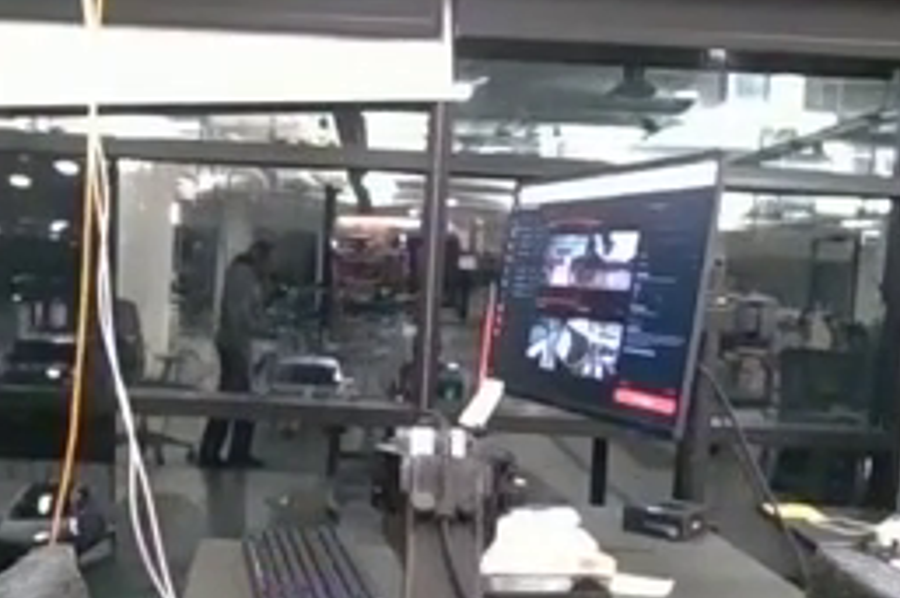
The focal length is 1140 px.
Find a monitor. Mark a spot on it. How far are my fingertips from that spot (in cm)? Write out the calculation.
Where the fingertips would meet: pixel (472, 589), depth ≈ 10.9 cm
Monitor: pixel (607, 253), depth ≈ 141.7 cm
Ahead = object depth − fingertip depth = 141.7 − 10.9 = 130.8 cm
Right of the fingertips ≈ 29.6 cm
Down from the fingertips ≈ -19.6 cm
Total distance = √(ahead² + right² + down²) = √(130.8² + 29.6² + (-19.6)²) = 135.5 cm
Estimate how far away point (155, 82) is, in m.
3.492
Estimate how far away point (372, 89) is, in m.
3.486
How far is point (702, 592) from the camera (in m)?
1.361
